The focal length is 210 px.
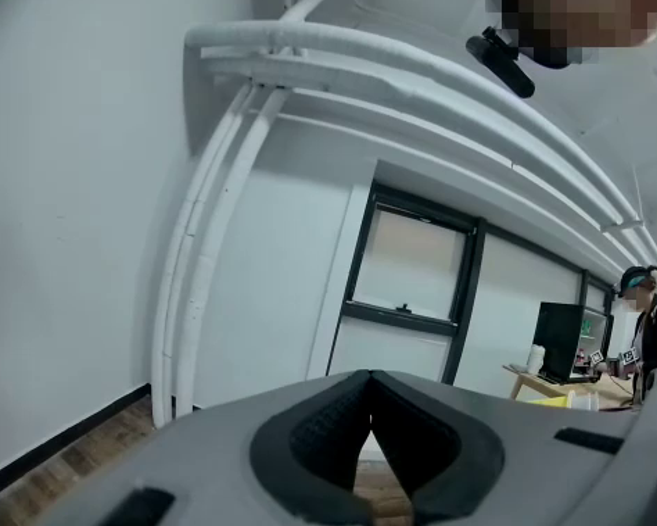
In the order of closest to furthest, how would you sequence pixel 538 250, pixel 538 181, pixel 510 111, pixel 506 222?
pixel 510 111 < pixel 538 181 < pixel 506 222 < pixel 538 250

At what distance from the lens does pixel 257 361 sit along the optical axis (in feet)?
3.481

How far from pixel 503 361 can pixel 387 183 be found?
177.1 centimetres

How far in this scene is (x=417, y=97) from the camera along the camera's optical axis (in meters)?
0.803

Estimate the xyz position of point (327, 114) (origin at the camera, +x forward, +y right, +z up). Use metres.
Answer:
(1.160, -0.033, 0.924)

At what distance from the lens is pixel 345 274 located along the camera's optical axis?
3.551 feet

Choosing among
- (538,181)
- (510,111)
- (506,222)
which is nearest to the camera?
(510,111)

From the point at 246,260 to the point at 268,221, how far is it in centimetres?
23.6

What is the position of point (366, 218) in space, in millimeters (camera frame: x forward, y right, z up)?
(1378, 252, 303)

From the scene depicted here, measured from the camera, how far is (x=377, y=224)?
1.430 meters

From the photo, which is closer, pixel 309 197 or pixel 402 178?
pixel 309 197

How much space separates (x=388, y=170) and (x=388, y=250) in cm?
54.3

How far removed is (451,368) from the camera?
1.243 meters

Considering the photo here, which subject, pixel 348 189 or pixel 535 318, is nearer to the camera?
pixel 348 189

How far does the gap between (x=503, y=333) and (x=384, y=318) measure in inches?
42.98

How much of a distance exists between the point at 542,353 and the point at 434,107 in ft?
5.135

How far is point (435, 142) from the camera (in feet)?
3.559

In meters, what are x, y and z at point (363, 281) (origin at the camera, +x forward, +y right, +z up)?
(1.404, 0.239, -0.124)

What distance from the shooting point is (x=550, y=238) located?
1110 mm

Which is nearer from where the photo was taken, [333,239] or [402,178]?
[333,239]

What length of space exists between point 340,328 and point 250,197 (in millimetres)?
972

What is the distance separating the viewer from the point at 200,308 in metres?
0.875

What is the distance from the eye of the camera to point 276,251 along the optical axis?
110.2 cm
